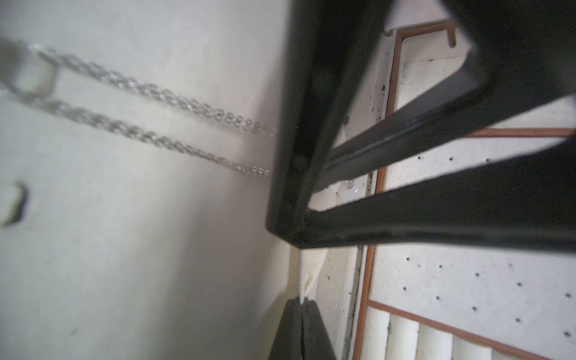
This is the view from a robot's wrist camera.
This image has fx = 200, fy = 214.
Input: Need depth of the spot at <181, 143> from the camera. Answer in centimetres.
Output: About 6.6 cm
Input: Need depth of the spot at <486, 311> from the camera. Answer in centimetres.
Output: About 8.7 cm
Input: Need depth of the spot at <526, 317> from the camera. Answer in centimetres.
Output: About 8.2 cm
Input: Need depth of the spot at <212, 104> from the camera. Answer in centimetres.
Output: About 7.0 cm
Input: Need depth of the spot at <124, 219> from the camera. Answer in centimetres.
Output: About 5.6 cm
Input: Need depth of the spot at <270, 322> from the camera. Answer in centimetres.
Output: About 10.7 cm
